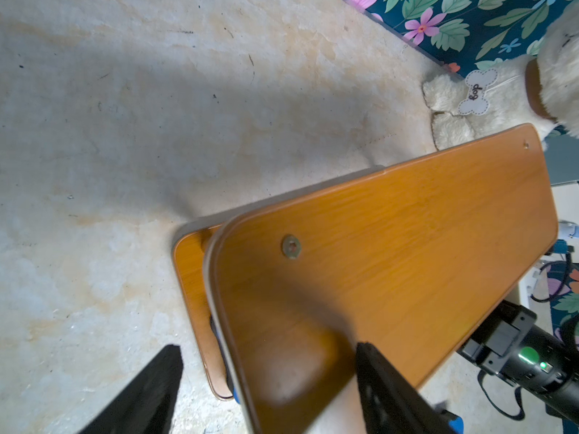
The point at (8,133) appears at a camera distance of 15.2 centimeters.
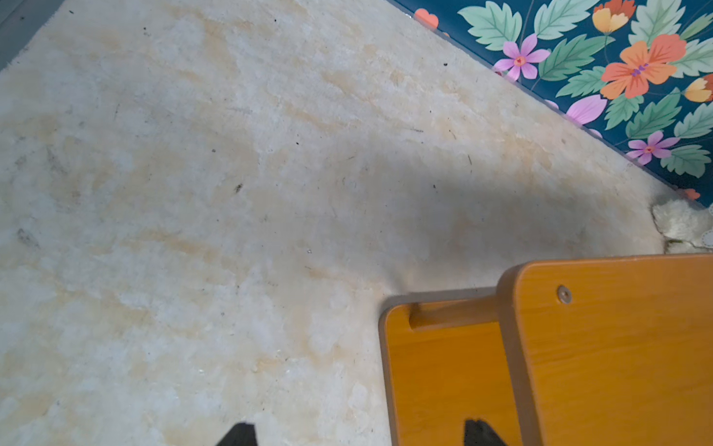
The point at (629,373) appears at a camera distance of 14.1 centimeters.
